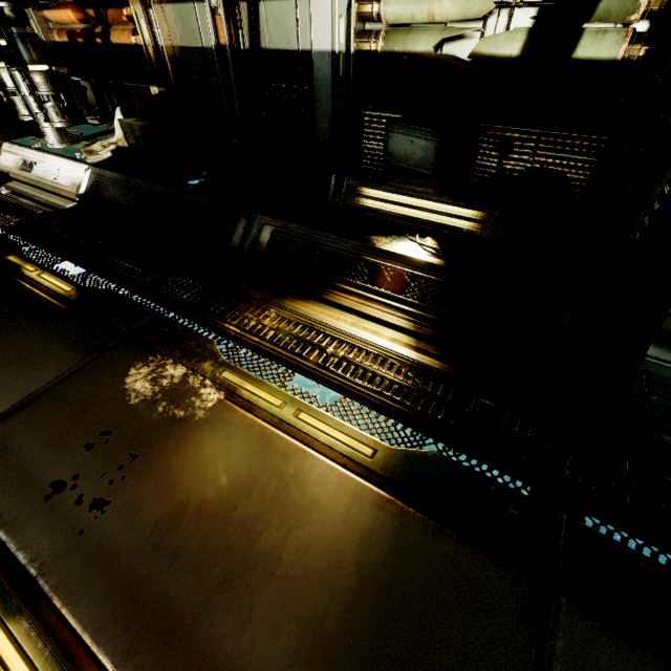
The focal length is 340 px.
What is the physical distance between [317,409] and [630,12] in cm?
428

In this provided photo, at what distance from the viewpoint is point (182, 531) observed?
6.33 feet

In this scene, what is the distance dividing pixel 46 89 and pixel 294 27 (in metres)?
4.25

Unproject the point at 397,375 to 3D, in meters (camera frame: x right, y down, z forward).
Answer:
(0.52, 0.33, 2.77)

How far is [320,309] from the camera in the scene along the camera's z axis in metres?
3.40

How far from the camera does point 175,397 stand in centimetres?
261

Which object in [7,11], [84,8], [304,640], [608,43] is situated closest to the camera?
[304,640]

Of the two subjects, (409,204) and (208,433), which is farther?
(409,204)

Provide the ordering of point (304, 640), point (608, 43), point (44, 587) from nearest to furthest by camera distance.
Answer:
point (304, 640) → point (44, 587) → point (608, 43)

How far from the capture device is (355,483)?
2121 millimetres

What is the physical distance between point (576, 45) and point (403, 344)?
324 centimetres

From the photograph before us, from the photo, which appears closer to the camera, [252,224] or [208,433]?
[208,433]

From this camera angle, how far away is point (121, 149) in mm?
5785

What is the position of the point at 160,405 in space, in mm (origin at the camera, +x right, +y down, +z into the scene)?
(-1333, 533, 2562)

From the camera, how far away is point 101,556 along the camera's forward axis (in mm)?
1840

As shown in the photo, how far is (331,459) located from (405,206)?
2.87 meters

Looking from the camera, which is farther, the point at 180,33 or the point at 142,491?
the point at 180,33

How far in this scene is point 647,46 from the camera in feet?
9.66

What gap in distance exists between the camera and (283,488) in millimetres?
2104

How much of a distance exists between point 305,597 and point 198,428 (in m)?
1.28

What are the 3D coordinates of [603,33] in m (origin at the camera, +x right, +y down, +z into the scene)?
(2.43, -2.75, 3.04)

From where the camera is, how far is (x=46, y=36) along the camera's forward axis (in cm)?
685

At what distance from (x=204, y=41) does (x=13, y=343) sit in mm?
5050
